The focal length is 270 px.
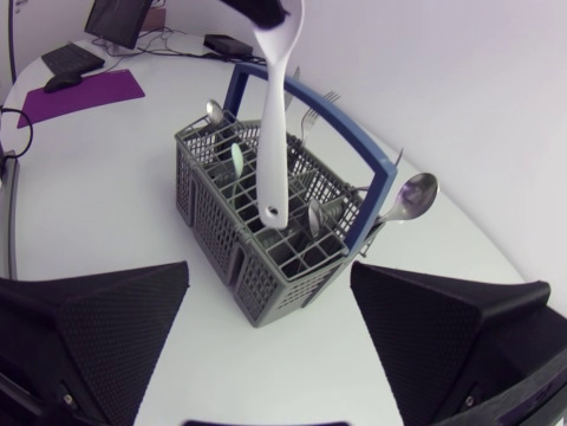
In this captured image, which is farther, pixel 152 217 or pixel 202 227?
pixel 152 217

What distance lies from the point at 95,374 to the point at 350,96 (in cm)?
89.2

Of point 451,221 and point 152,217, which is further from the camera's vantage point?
point 451,221

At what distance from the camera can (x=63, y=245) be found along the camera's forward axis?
261mm

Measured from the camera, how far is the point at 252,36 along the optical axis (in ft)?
3.328

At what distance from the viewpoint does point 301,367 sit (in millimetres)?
262

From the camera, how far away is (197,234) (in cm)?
32.1

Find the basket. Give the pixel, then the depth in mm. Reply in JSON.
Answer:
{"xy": [261, 266], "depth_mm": 217}

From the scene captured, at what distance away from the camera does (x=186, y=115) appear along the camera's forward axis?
54.5cm

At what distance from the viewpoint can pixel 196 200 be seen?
0.940 ft

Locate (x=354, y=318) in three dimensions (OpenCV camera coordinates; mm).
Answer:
(93, 138, 322)

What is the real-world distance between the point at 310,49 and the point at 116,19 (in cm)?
75.9

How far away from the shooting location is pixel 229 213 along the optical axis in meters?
0.226

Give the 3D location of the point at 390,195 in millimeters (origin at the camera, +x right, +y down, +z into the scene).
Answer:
(230, -35, 546)

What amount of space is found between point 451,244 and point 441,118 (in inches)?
13.36

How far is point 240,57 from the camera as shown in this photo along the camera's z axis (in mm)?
944

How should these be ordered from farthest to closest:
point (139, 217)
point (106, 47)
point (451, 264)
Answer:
point (106, 47) → point (451, 264) → point (139, 217)

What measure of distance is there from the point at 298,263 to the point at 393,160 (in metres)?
0.573
